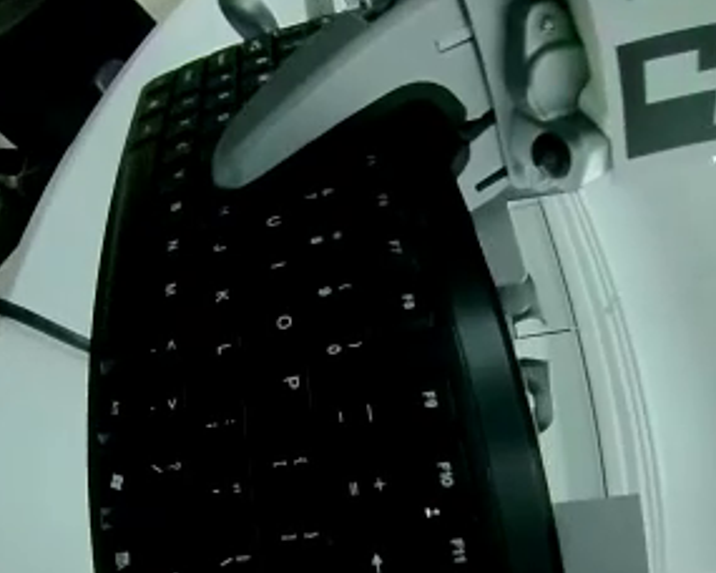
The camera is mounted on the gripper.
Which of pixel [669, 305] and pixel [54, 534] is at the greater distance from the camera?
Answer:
Pixel [669, 305].
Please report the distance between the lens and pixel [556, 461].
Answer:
2.89 m.
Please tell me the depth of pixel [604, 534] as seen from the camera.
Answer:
0.56 m.
